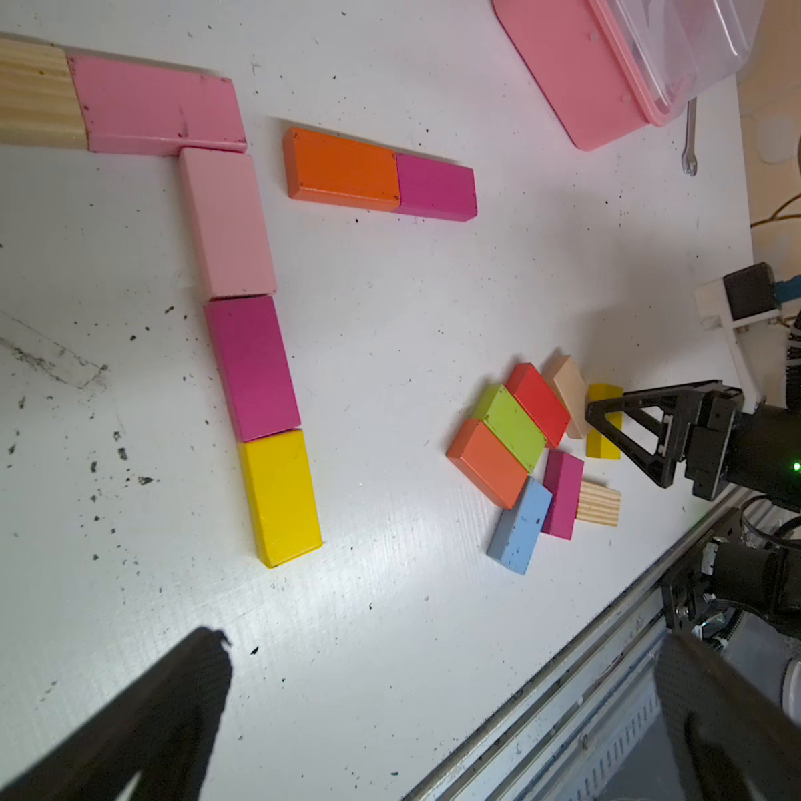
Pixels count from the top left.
Question: How far forward along the approach axis does the yellow block near (276,465) sit relative to the gripper's fingertips?
Answer: 4.5 inches

